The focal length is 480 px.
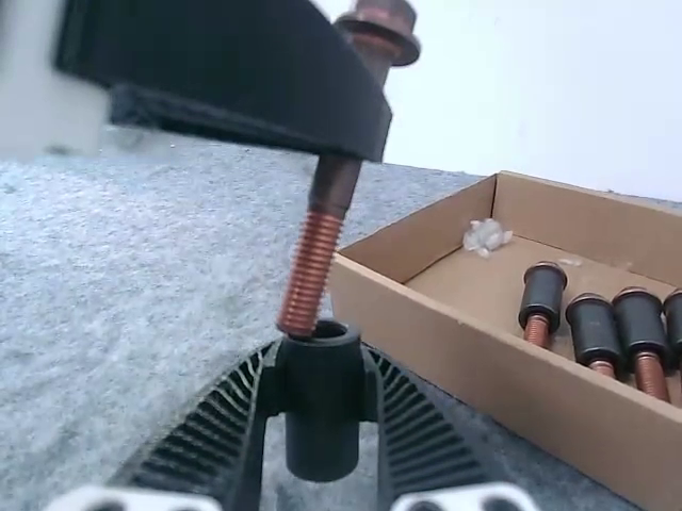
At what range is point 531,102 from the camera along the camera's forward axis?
37.1 cm

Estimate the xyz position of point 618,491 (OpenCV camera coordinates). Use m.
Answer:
(0.089, 0.076, 0.152)

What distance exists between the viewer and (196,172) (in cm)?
45.2

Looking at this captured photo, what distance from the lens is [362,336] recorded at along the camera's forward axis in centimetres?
21.8

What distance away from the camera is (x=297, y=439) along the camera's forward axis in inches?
4.63

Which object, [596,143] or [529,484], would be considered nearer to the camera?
[529,484]

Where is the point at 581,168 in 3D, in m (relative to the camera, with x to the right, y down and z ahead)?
(0.189, -0.063, 0.372)

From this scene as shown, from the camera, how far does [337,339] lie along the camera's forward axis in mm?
115

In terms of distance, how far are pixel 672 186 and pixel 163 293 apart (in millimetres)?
350

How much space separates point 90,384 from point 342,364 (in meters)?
0.148

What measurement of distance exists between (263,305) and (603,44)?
28.8 centimetres

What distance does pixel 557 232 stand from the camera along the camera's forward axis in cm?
28.0

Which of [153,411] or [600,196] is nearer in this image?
[153,411]

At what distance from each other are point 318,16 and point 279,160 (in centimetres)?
40.3

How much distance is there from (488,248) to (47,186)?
0.394 m

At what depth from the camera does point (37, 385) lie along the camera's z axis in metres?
0.212

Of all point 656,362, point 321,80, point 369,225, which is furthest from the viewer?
point 369,225

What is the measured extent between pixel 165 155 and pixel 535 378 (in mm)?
447

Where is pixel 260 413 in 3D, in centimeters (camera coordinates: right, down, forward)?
(-1.6, 3.4, 10.2)

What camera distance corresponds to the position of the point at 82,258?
315mm

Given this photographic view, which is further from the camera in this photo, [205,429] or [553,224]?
[553,224]

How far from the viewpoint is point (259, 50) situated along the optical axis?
2.52 inches

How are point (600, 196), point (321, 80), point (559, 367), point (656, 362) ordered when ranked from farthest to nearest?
point (600, 196), point (656, 362), point (559, 367), point (321, 80)
